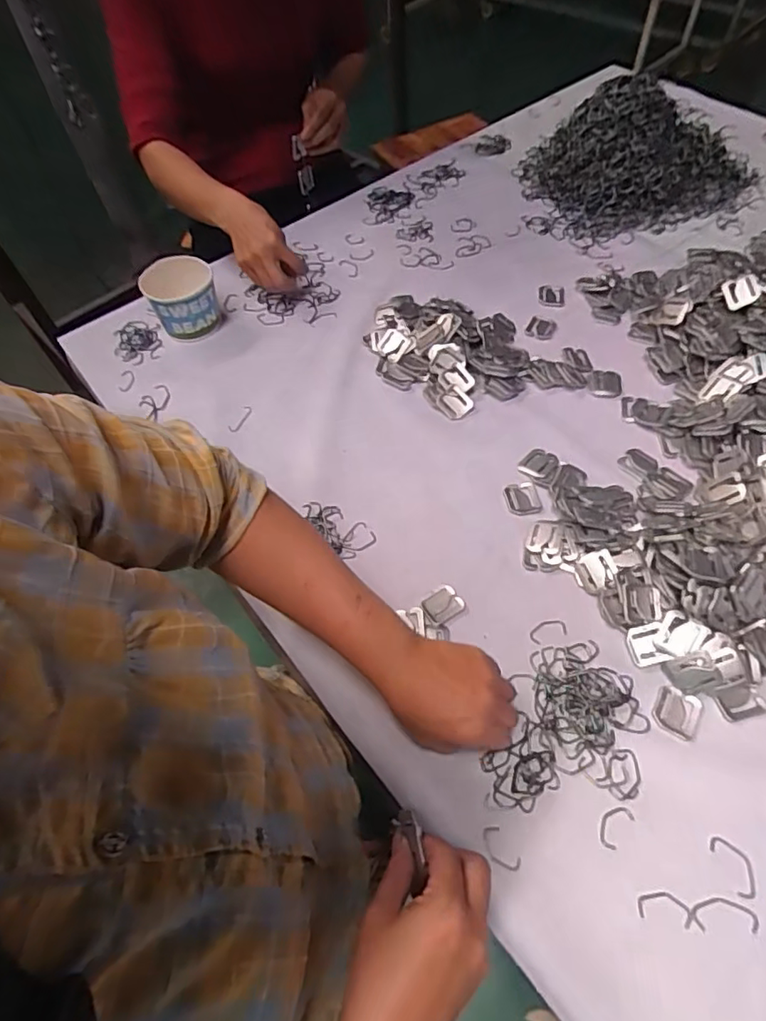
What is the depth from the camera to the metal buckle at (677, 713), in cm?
48.3
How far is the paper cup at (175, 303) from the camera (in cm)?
75.8
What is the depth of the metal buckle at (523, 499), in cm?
60.8
